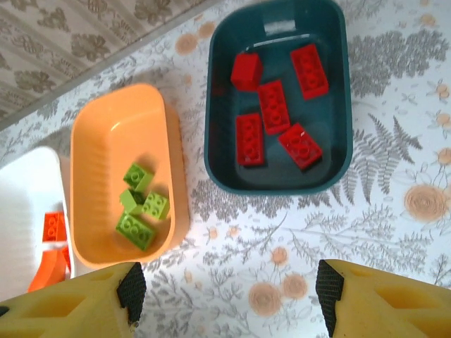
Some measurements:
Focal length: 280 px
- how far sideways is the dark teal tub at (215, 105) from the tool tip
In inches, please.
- 0.5 in left
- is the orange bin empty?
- No, there are green blocks in it.
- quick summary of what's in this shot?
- A gripper's view of a floral-patterned surface with a dark teal tub of red blocks, an orange tub of green blocks, and part of a white tub holding some orange-red pieces.
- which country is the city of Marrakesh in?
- Morocco
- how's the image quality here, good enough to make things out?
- It's a bit soft and low-res, but bright enough to make out the main objects clearly.
